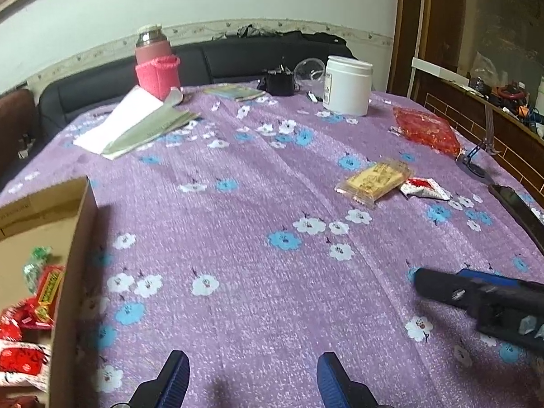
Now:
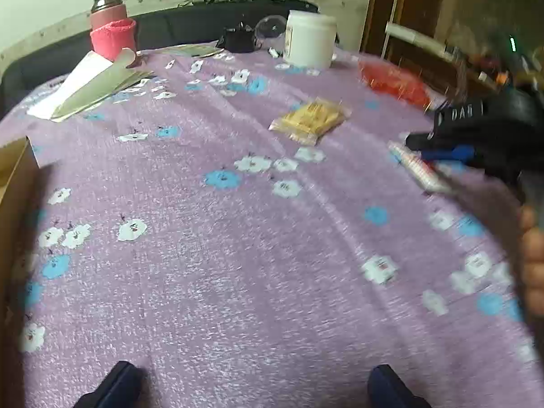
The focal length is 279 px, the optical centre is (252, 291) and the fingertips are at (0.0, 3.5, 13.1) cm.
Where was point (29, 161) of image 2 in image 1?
[90, 201]
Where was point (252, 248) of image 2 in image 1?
[314, 310]
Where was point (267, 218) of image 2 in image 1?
[326, 281]
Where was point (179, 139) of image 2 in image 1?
[238, 195]
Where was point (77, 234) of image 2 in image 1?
[149, 283]
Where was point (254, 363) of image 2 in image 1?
out of view
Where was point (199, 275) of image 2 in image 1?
[271, 333]
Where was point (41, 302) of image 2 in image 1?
[116, 346]
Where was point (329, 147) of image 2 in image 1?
[377, 209]
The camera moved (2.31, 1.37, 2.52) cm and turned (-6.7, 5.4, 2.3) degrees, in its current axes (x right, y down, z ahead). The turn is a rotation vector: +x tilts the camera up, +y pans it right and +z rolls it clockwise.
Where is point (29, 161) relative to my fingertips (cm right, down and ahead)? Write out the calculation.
Match in image 1: (90, 201)
Lens distortion: too large to triangulate
Depth ≈ 16.4 cm
Right of the camera ≈ -19.4 cm
Down from the camera ≈ -11.3 cm
From the fingertips = (right, down, depth) - fingertips = (-19.4, -11.3, 16.4) - (0.0, 3.5, 13.1) = (-19.4, -14.8, 3.3) cm
Is that point where the fingertips would close? no
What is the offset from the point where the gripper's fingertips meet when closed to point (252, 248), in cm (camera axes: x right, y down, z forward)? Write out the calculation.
Match in image 1: (314, 310)
Lens distortion: small
With the camera's turn undone = (314, 310) rotated by (6.7, -5.4, -2.3) degrees = (287, 275)
Parallax in x = 287 - 252 = 35 px
Pixels from centre = 287 - 252 = 35 px
Depth = (focal length · move right - pixels from centre · move ahead) / parallax = (279 · 2.31 - 35 · 2.52) / 35 = (644.49 - 88.2) / 35 = 556.29 / 35 = 15.9 cm
Right of the camera = (x - centre x) · depth / focal length = (252 - 252) · 15.9 / 279 = 0.0 cm
Down from the camera = (y - centre y) · depth / focal length = (248 - 291) · 15.9 / 279 = -2.5 cm
From the fingertips = (right, down, depth) - fingertips = (0.0, -2.5, 15.9) - (0.0, 3.5, 13.1) = (0.0, -6.0, 2.8) cm
Is that point where the fingertips would close? no
